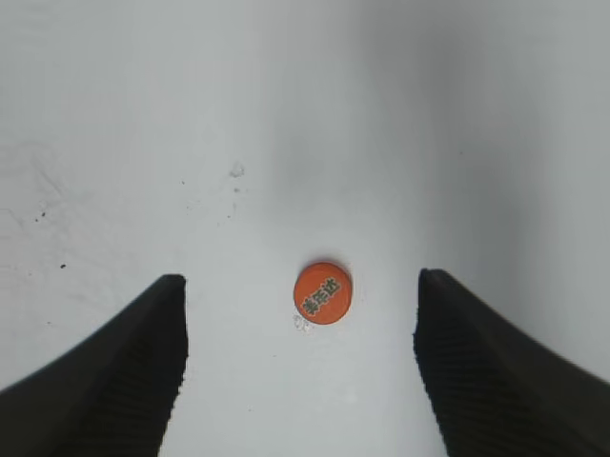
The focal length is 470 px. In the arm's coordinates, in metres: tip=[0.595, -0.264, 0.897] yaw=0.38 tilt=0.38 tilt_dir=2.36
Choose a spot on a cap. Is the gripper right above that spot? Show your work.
Cap: pixel (321, 292)
Spot straight below the gripper: (333, 243)
Error right in the picture: about -0.006 m
Error up in the picture: about -0.022 m
Picture right, in the arm's axes = (cos(yaw), sin(yaw)) = (cos(0.38), sin(0.38)) = (0.929, 0.371)
Picture up, in the arm's axes = (-sin(yaw), cos(yaw)) = (-0.371, 0.929)
Move = error right * picture right + error up * picture up = -0.006 * (0.929, 0.371) + (-0.022) * (-0.371, 0.929) = (0.003, -0.023) m
New position = tip + move = (0.595, -0.264) + (0.003, -0.023) = (0.598, -0.287) m
Length of the move = sqrt(0.003^2 + (-0.023)^2) = 0.023 m
Lined up (within 0.02 m)? 0.023 >= 0.02, so no
